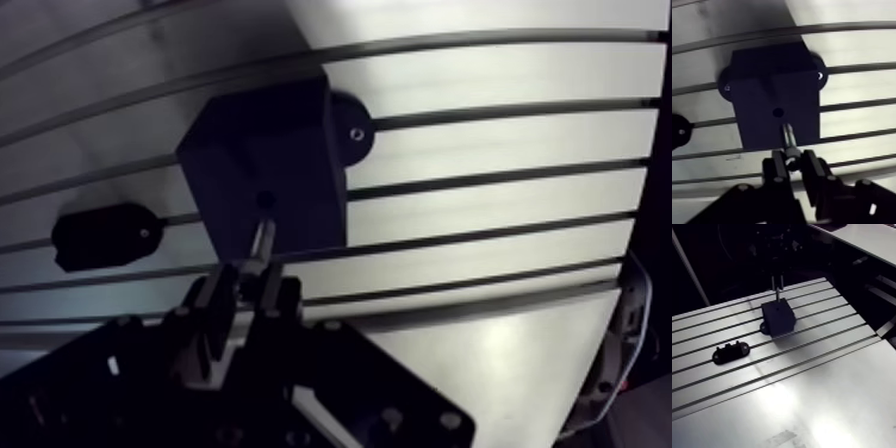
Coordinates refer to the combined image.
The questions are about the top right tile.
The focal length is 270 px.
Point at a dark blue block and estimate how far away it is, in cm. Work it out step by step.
Pixel: (775, 94)
Edges: (730, 102), (820, 90)
Size in the image = sqrt((820 - 730)^2 + (102 - 90)^2) = 91 px
Actual size ≈ 7.6 cm
Depth = focal length * actual size / size in the image = 270 * 7.6 / 91 = 22.5 cm
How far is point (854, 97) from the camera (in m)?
0.298
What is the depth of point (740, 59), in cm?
24.6
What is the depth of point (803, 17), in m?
0.242
